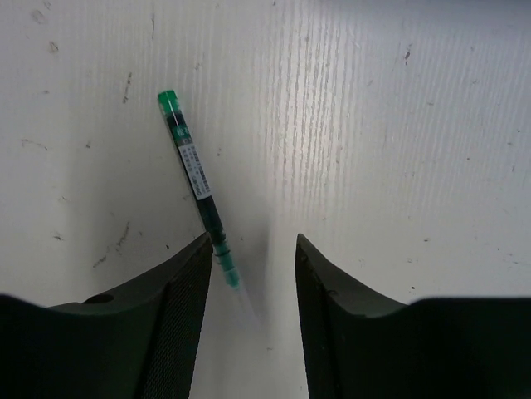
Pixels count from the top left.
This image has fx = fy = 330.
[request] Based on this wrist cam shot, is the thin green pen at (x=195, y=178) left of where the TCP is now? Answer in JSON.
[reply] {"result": true}
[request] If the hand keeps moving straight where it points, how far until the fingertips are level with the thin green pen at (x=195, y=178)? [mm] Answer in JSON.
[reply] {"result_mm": 41}
